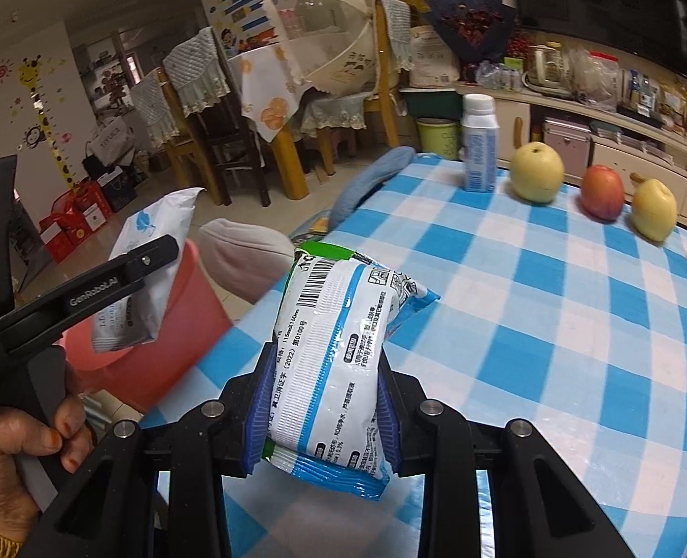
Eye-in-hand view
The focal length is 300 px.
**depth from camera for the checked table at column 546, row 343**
0.21 m.

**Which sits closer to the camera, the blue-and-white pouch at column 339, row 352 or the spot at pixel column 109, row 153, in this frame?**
The blue-and-white pouch at column 339, row 352.

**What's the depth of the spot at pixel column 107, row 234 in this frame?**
1.95 m.

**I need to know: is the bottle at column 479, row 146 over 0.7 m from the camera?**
No.

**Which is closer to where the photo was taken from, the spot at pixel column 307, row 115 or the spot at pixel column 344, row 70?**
The spot at pixel column 344, row 70.

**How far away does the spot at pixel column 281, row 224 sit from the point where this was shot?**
1.34 m.

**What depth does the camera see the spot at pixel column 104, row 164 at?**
2.16 m.

